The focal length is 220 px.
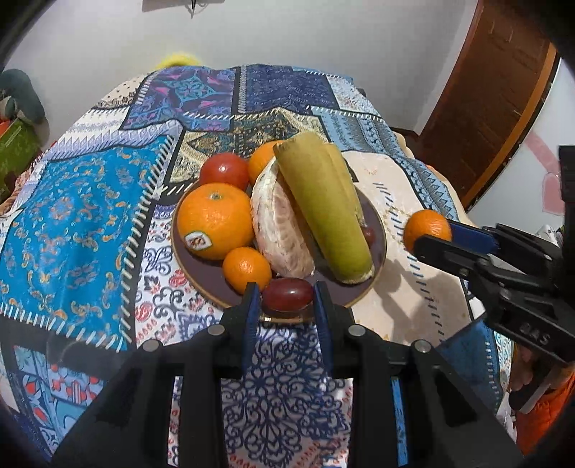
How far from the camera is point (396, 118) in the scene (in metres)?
1.610

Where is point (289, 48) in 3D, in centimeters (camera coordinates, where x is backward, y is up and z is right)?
(-91.2, 101.1, 0.4)

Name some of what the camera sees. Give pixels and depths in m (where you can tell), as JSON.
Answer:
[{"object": "patchwork cloth", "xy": [79, 223]}, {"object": "wooden door", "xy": [485, 94]}, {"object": "dark red grape", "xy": [286, 294], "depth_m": 0.113}, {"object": "small mandarin", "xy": [247, 268], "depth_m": 0.133}, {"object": "tomato", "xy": [225, 170], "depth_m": 0.181}, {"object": "dark plate", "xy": [207, 285], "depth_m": 0.138}]

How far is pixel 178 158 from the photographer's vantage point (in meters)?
0.243

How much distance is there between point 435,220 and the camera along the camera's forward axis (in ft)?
0.392

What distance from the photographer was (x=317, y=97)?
0.389m

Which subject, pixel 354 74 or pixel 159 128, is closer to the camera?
pixel 159 128

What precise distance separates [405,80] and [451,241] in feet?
6.046

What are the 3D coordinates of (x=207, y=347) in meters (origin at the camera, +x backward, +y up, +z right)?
(-0.066, -0.040, -0.028)

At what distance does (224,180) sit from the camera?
18.0 cm

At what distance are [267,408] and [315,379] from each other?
4.0 cm

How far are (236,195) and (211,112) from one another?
0.262 metres

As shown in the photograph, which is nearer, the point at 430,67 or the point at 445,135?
the point at 430,67

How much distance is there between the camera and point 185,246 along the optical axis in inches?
5.79

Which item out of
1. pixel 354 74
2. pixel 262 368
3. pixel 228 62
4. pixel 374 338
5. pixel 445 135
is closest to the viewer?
pixel 374 338

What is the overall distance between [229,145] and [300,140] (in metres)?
0.193

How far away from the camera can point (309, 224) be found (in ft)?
0.483

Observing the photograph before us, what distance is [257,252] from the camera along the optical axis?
141mm
